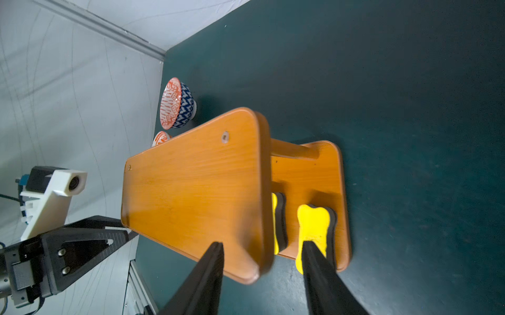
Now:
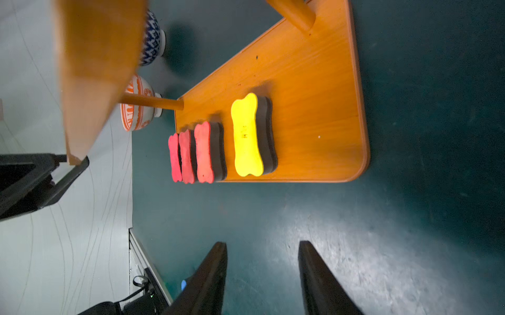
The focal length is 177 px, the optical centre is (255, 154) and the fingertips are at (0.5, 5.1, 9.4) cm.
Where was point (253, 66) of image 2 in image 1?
[273, 167]
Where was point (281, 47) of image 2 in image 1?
[295, 162]
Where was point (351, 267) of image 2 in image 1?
out of view
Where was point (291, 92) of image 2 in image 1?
[301, 196]
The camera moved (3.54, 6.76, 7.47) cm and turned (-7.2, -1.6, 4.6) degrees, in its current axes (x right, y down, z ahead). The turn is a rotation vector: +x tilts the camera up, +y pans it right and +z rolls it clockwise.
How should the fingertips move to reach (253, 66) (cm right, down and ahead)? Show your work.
In image 1: (273, 167)
Lens distortion: small, but non-square pixels can throw off triangulation
Estimated depth ≈ 18.7 cm
Right of the camera ≈ -0.2 cm
Down from the camera ≈ -8.7 cm
Offset = (right, down, depth) − fingertips = (-0.2, -8.7, 18.7) − (0.5, 5.1, 9.4) = (-0.7, -13.8, 9.3) cm
Is that point where the fingertips would close? no
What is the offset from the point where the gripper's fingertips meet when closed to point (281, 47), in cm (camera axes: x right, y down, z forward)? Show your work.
In image 1: (295, 162)
Lens distortion: small, but non-square pixels can throw off triangulation
Estimated depth ≈ 16.3 cm
Right of the camera ≈ 2.4 cm
Down from the camera ≈ -9.2 cm
Offset = (right, down, depth) − fingertips = (2.4, -9.2, 16.3) − (0.5, 5.1, 9.4) = (1.9, -14.3, 6.9) cm
Is that point where the fingertips would close? no
